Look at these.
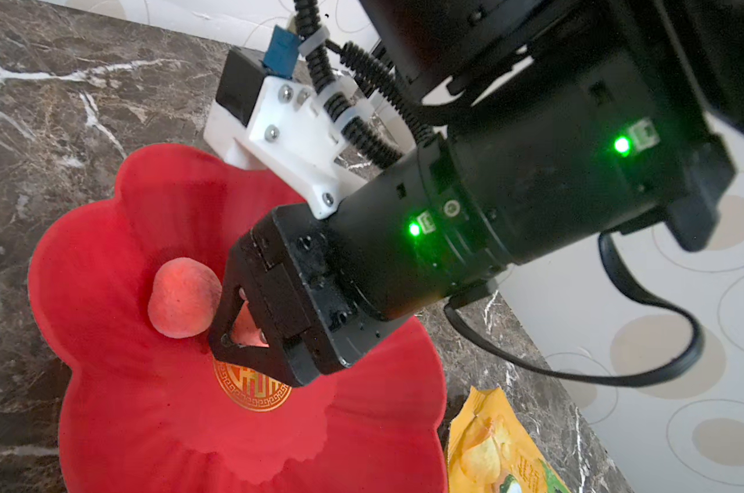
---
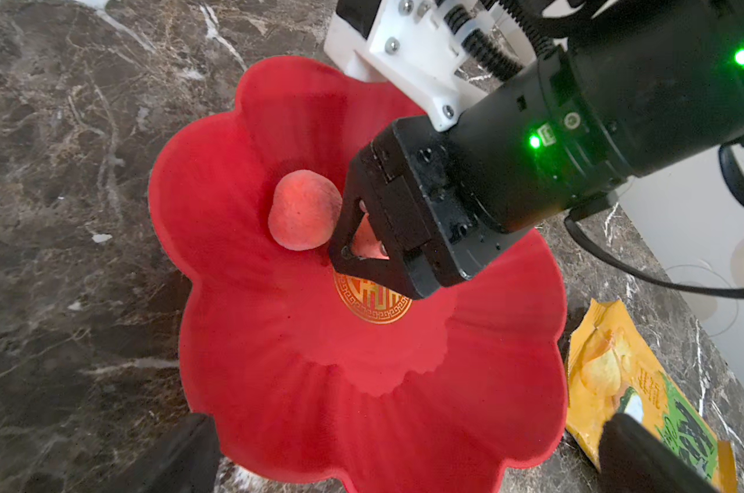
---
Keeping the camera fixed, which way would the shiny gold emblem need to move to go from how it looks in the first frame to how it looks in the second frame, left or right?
Right.

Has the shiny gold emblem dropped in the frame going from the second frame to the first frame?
Yes.

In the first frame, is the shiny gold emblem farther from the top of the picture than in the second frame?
Yes.

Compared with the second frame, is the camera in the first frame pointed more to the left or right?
Right.

